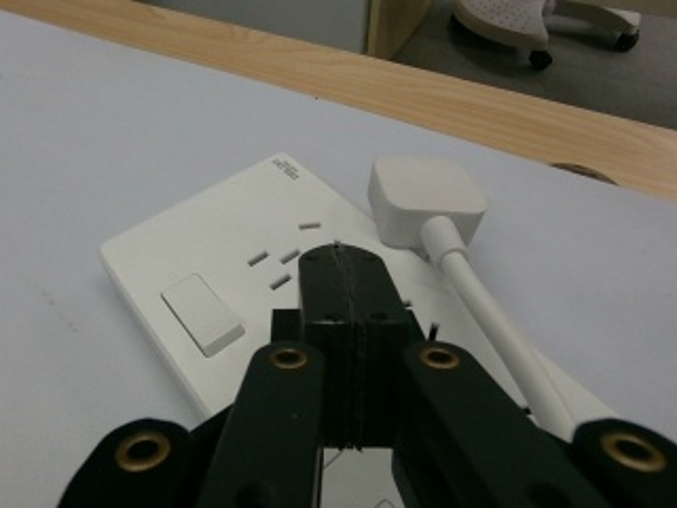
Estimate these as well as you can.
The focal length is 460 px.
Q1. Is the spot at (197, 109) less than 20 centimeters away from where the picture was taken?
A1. no

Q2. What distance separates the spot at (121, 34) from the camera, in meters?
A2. About 0.348 meters.

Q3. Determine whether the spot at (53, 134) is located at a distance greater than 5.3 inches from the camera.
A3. yes

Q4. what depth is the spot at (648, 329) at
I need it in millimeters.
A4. It's roughly 176 millimeters from the lens.

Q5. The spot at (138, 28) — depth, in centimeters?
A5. It's about 35.7 centimeters away.

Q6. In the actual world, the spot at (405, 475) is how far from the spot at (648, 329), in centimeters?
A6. ~14.3 centimeters

